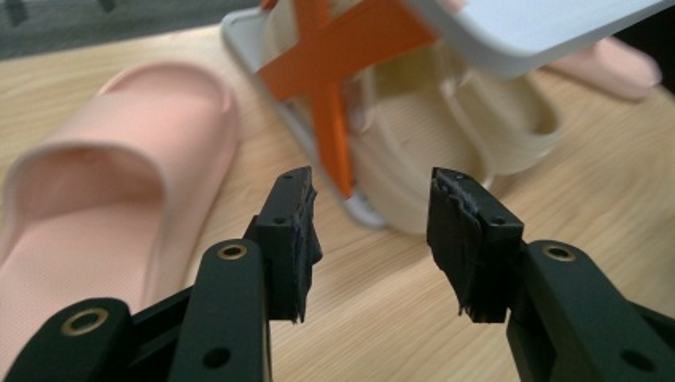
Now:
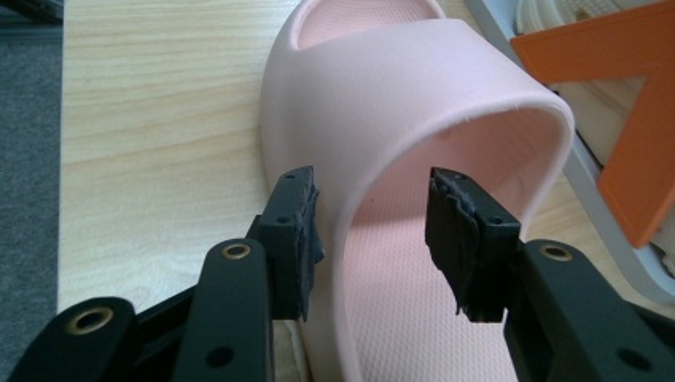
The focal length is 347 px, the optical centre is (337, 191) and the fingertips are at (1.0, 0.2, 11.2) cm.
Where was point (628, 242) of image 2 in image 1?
[343, 194]
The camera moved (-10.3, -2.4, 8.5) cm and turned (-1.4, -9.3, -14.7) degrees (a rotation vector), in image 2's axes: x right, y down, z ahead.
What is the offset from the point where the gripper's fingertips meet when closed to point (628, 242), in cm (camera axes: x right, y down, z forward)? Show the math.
Match in image 1: (343, 194)
Lens distortion: small
Without the rotation = (343, 194) rotated by (1.4, 9.3, 14.7) degrees = (399, 194)
Disparity in x = 399 - 628 = -229 px
Pixels from centre = 399 - 337 = 62 px
Depth = (focal length × move right - pixels from centre × move ahead) / disparity = (347 × (-10.3) - 62 × 8.5) / (-229) = (-3574.1 - 527) / (-229) = -4101.1 / (-229) = 17.9 cm
Right of the camera ≈ 15.2 cm
Down from the camera ≈ 2.7 cm
Offset = (right, down, depth) - fingertips = (15.2, 2.7, 17.9) - (1.0, 0.2, 11.2) = (14.2, 2.5, 6.7) cm
Between the fingers? no
